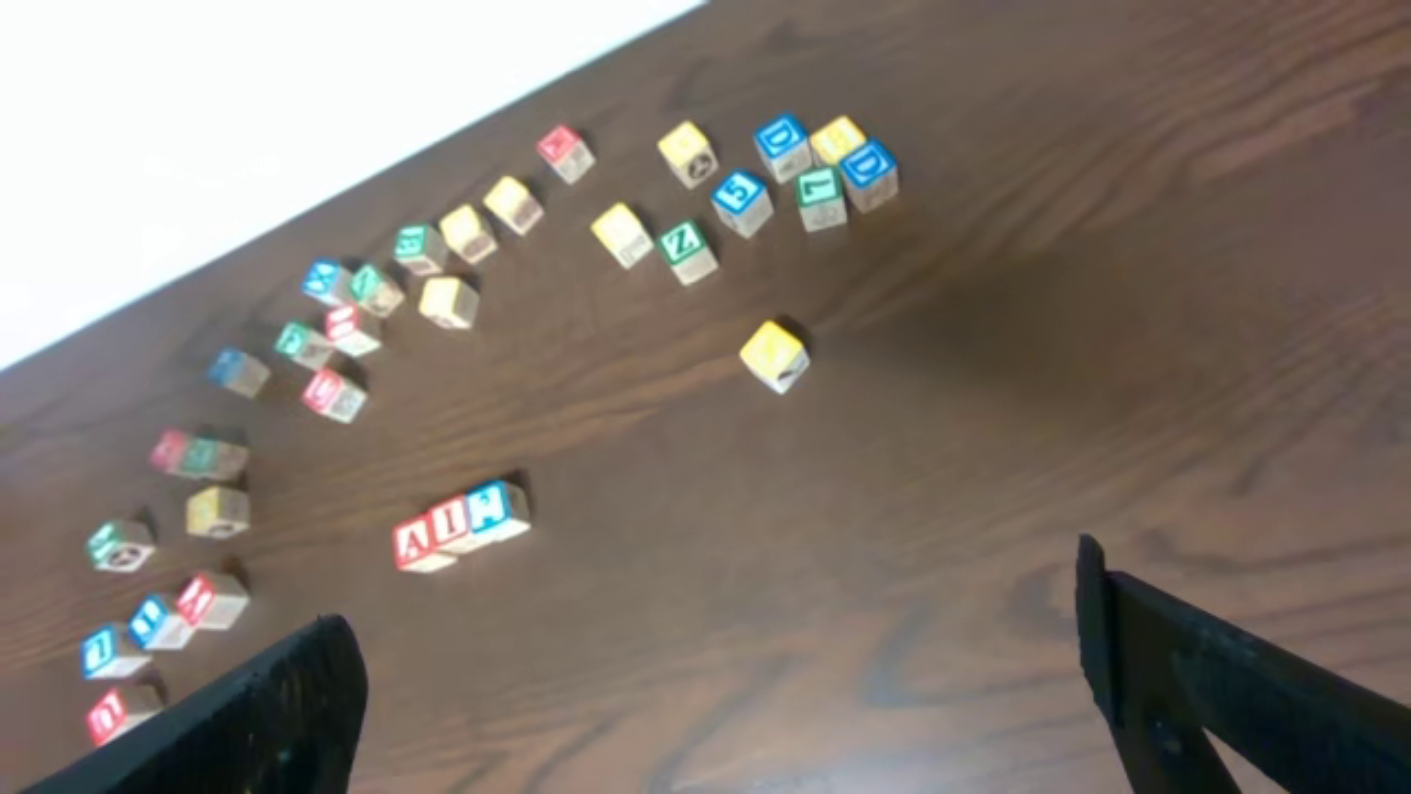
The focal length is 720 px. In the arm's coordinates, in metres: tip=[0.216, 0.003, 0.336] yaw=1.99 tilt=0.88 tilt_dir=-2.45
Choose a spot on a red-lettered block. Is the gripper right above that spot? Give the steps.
Red-lettered block: pixel (413, 543)
Spot straight below the gripper: (885, 691)
Gap right in the picture ≈ -0.305 m
Gap up in the picture ≈ 0.091 m
Picture right, in the arm's axes = (cos(yaw), sin(yaw)) = (cos(1.99), sin(1.99)) = (-0.407, 0.913)
Picture up, in the arm's axes = (-sin(yaw), cos(yaw)) = (-0.913, -0.407)
Move = gap right × picture right + gap up × picture up = -0.305 × (-0.407, 0.913) + 0.091 × (-0.913, -0.407) = (0.041, -0.316) m
Target = tip + move = (0.216, 0.003) + (0.041, -0.316) = (0.257, -0.313) m
Distance to move = √(0.041² + (-0.316)²) = 0.319 m
Lined up (within 0.02 m)? 0.319 ≥ 0.02, so no
